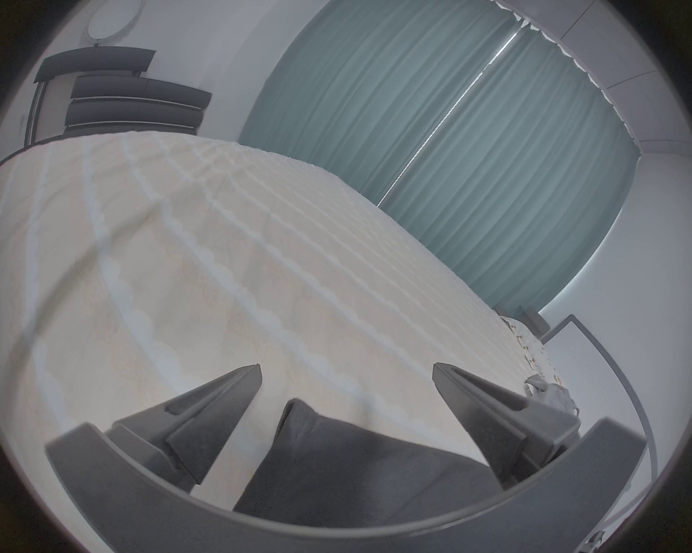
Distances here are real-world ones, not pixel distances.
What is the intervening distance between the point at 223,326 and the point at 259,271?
0.071 metres

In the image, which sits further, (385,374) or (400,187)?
(400,187)

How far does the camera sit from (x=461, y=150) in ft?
3.430

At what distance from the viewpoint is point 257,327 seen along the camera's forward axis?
0.440 feet

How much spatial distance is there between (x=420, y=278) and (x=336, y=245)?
274mm

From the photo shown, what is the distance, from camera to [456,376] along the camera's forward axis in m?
0.074

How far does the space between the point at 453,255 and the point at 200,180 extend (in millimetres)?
1562

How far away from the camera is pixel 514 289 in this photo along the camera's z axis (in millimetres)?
1253

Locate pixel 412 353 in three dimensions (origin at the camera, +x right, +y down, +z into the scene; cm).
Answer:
(8.6, 9.7, 22.1)

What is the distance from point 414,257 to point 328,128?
1.393 m

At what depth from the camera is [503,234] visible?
1.150 m

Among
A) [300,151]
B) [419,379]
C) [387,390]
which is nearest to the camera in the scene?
[387,390]

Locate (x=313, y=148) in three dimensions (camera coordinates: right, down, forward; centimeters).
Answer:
(-27.6, -110.5, 139.7)

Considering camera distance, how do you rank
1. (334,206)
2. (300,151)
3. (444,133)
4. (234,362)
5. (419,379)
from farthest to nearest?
(300,151), (444,133), (334,206), (419,379), (234,362)

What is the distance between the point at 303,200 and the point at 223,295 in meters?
0.318

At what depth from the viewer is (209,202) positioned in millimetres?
203

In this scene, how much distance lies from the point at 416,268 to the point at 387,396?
42.2 cm

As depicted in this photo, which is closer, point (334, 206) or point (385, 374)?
point (385, 374)

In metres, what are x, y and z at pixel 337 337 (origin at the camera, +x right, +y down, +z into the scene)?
(-0.007, 0.058, 0.174)

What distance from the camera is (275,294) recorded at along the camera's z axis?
16.8 cm

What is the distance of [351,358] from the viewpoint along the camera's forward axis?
6.48 inches

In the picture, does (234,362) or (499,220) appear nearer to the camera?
(234,362)

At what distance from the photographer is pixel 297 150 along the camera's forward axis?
144.7 cm
